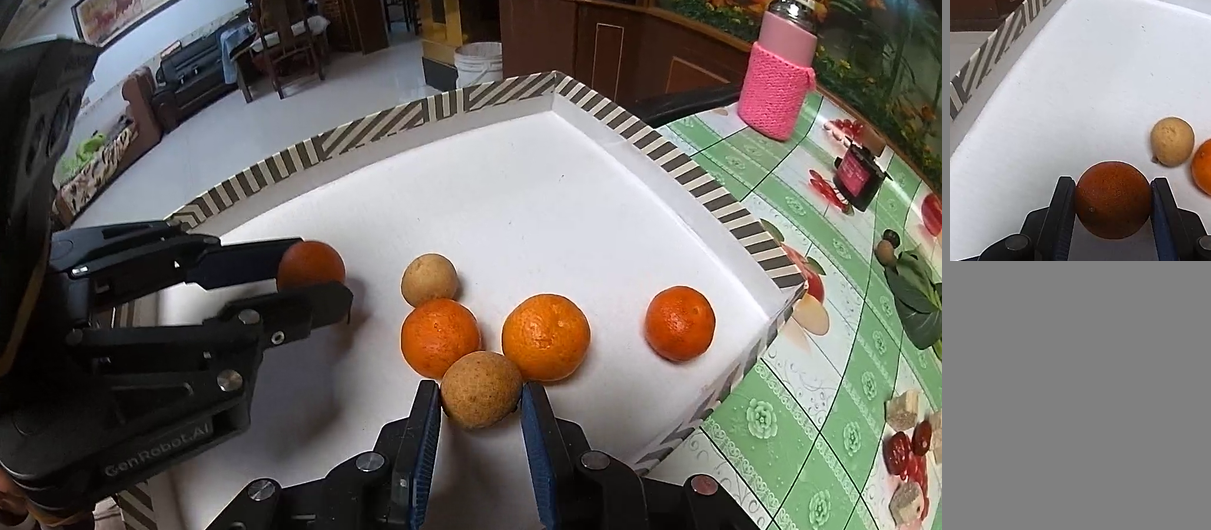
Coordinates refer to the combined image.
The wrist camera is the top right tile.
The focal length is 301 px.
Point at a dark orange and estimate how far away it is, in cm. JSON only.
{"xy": [1113, 200], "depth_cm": 10.5}
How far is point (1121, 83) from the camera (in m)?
0.192
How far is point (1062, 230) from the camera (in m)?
0.087
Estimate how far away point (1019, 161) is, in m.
0.152
